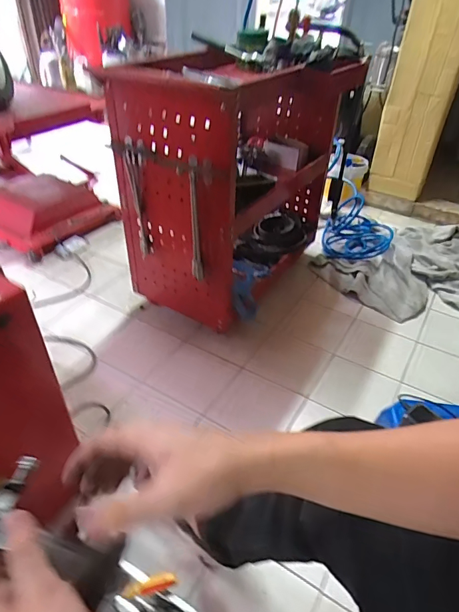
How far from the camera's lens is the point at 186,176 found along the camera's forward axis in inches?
39.04

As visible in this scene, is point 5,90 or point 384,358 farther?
point 5,90

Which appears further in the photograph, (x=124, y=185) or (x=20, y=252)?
(x=20, y=252)

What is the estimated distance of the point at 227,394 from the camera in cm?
113.3

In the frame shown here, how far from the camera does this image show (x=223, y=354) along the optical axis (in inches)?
48.95

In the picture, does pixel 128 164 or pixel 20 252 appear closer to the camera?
pixel 128 164

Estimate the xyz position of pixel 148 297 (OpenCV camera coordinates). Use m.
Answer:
(-0.268, -0.027, 1.362)

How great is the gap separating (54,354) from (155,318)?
0.320m

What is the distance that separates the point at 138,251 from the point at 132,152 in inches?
12.20

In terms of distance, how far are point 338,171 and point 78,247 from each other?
134.5cm

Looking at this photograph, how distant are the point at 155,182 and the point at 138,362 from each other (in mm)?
517

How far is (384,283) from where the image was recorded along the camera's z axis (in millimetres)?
1589

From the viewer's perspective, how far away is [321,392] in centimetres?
114.0

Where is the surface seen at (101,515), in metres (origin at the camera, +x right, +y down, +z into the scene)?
(-0.077, 0.126, 0.249)

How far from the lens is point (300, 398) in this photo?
1127 millimetres

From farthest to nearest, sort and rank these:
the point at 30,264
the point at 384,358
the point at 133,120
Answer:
1. the point at 30,264
2. the point at 384,358
3. the point at 133,120

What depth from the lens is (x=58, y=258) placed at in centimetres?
165.4

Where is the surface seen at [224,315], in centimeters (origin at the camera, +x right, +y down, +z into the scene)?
(-1.5, 2.8, 121.9)

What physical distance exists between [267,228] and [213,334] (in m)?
0.527

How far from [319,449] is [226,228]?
84.3 cm

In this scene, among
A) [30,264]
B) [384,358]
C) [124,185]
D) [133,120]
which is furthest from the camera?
[30,264]

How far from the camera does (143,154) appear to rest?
103.7 centimetres

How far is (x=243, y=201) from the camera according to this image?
1230 mm
